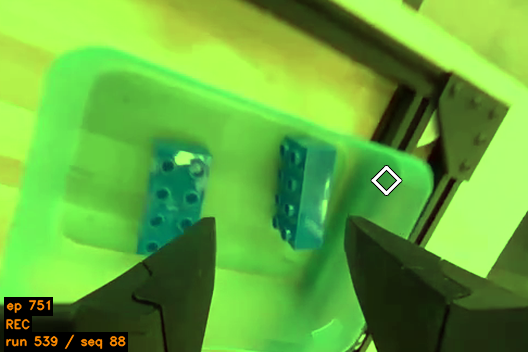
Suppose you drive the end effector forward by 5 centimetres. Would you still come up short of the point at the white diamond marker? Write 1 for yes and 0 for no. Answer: 1
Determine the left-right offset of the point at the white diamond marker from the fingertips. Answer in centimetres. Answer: right by 7.3 centimetres
